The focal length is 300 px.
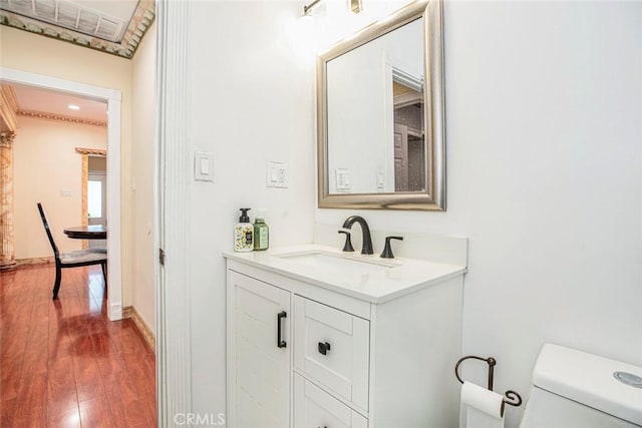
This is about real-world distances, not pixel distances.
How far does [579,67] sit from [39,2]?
3220mm

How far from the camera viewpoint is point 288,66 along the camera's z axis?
155 cm

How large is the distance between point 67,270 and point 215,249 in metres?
4.82

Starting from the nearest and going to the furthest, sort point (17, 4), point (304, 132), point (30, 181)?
1. point (304, 132)
2. point (17, 4)
3. point (30, 181)

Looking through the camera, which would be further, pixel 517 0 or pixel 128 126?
pixel 128 126

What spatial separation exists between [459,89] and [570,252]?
658 mm

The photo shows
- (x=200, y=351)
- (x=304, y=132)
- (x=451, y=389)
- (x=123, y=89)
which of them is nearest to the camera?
(x=451, y=389)

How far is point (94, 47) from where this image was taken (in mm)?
2645

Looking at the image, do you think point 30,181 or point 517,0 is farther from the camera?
point 30,181

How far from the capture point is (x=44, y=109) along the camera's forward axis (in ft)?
15.5

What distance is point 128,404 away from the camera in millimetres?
1638

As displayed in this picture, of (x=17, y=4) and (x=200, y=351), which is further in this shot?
(x=17, y=4)

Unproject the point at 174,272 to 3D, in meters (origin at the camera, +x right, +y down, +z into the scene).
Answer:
(-0.58, 0.23, 1.18)

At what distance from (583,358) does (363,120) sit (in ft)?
3.87

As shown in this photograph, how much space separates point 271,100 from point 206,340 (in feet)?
3.73

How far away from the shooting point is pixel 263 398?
3.60 ft

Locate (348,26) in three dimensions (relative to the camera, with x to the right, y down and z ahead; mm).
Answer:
(139, -943, 1508)

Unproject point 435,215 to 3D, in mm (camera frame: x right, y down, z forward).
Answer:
(453, 4, 1183)

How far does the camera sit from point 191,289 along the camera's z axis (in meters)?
1.22

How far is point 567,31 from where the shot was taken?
89 cm

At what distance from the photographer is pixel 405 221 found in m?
1.28

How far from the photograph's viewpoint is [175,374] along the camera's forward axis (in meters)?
1.19

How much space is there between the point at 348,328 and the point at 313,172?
1040 mm
